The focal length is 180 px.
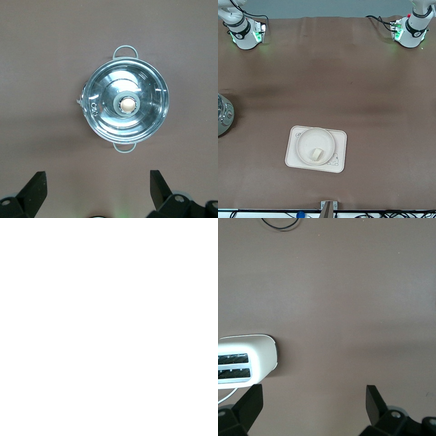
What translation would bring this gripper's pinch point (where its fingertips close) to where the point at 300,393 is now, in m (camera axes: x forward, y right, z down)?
(0.486, -0.087, 0.183)

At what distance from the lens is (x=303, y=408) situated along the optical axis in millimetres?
653

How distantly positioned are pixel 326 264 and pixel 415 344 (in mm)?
422

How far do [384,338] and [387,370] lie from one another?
0.12 metres

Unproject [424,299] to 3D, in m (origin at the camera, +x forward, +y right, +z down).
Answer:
(0.613, 0.339, -0.096)

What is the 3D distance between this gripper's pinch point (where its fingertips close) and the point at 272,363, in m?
0.45

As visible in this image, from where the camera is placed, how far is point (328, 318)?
2.052ft

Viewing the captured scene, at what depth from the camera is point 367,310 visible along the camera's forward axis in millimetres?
620

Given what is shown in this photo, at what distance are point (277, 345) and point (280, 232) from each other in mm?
397

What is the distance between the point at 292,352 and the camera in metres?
0.64

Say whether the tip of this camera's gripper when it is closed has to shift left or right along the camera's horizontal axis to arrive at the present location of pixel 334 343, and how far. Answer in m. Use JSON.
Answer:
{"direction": "right", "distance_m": 0.040}

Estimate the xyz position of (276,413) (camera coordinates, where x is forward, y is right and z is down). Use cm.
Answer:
(65.7, -19.4, 32.8)

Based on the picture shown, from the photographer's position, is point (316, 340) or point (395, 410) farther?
point (316, 340)

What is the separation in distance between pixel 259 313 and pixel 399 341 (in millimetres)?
510

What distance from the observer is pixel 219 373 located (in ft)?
1.70

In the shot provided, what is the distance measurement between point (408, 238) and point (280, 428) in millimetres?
830

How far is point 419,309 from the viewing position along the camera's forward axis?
61.6cm

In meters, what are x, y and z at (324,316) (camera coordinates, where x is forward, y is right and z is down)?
(0.625, -0.009, -0.036)

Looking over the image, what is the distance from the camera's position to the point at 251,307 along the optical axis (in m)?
0.63

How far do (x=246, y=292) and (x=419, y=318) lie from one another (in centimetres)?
61.8

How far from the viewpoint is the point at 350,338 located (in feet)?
2.06

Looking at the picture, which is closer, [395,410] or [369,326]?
[395,410]

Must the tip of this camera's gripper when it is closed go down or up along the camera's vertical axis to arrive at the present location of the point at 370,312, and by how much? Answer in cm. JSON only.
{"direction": "up", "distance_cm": 11.6}

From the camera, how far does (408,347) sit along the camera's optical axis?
62.7 cm

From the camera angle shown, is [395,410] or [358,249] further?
[358,249]
